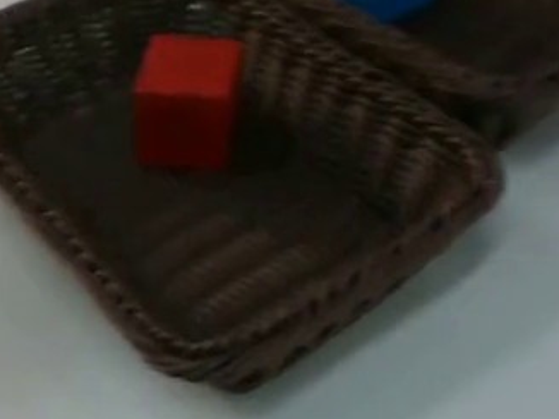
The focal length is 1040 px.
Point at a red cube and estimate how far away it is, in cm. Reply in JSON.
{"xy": [189, 102], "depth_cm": 53.6}
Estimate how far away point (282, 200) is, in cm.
55.1
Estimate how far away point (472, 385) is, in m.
0.480
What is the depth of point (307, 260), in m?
0.519
